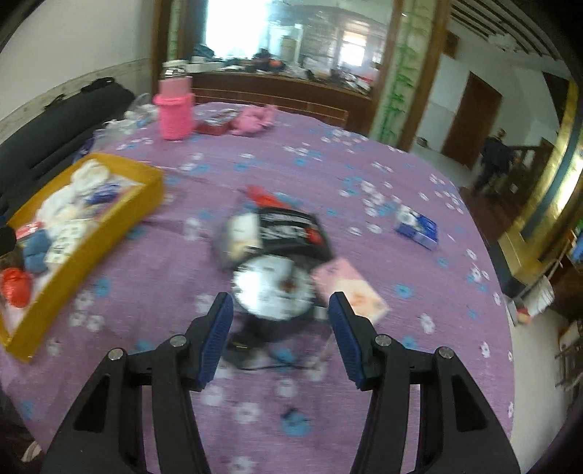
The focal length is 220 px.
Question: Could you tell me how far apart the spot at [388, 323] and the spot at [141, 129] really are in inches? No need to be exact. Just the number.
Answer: 26

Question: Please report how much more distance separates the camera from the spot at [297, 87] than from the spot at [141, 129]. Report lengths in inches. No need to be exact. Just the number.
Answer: 18

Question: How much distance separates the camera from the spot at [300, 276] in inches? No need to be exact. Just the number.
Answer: 7

